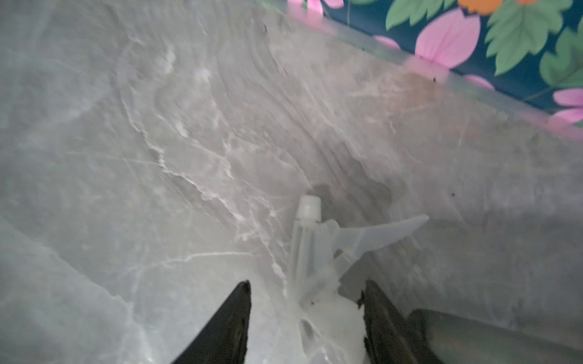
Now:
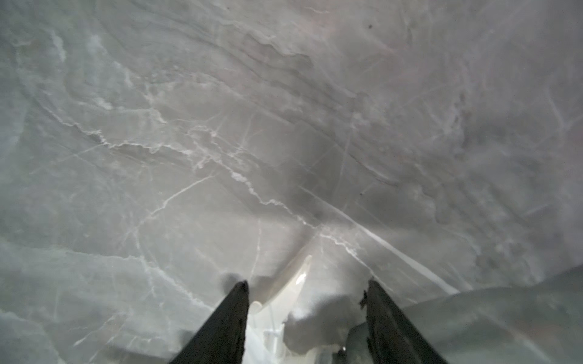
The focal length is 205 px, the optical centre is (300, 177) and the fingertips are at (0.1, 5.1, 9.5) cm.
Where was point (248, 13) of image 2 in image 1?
[350, 126]
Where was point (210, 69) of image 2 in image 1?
[296, 153]
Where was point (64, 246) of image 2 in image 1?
[52, 245]
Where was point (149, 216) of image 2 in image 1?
[165, 263]
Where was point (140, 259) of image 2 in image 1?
[127, 305]
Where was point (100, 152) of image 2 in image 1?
[151, 170]
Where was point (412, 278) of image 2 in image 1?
out of view
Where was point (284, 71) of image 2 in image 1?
[363, 191]
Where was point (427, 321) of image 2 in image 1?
out of view
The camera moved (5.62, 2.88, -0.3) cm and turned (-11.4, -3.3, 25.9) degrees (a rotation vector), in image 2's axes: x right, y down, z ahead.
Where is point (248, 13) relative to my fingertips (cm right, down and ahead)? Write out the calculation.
Match in image 1: (350, 126)
Lens distortion: small
With the camera's turn undone = (350, 126) rotated by (11.4, 3.3, -25.9) degrees = (327, 58)
Disparity in x = 327 - 248 = 79 px
Pixels from centre = 327 - 300 = 27 px
Depth = (focal length * move right - pixels from centre * move ahead) / disparity = (205 * 5.62 - 27 * (-0.3)) / 79 = (1152.1 - (-8.1)) / 79 = 1160.2 / 79 = 14.7 cm
Right of the camera ≈ -3.8 cm
Down from the camera ≈ -11.0 cm
Offset = (right, down, depth) - fingertips = (-3.8, -11.0, 14.7) - (0.1, 5.1, 9.5) = (-3.9, -16.1, 5.2) cm
Would the fingertips close on that exact spot? no
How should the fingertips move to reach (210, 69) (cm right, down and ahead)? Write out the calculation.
Match in image 1: (296, 153)
Lens distortion: small
With the camera's turn undone = (296, 153) rotated by (11.4, 3.3, -25.9) degrees = (288, 113)
Disparity in x = 288 - 210 = 78 px
Pixels from centre = 288 - 300 = -12 px
Depth = (focal length * move right - pixels from centre * move ahead) / disparity = (205 * 5.62 - (-12) * (-0.3)) / 78 = (1152.1 - 3.6) / 78 = 1148.5 / 78 = 14.7 cm
Right of the camera ≈ -6.5 cm
Down from the camera ≈ -7.3 cm
Offset = (right, down, depth) - fingertips = (-6.5, -7.3, 14.7) - (0.1, 5.1, 9.5) = (-6.6, -12.4, 5.2) cm
Would the fingertips close on that exact spot? no
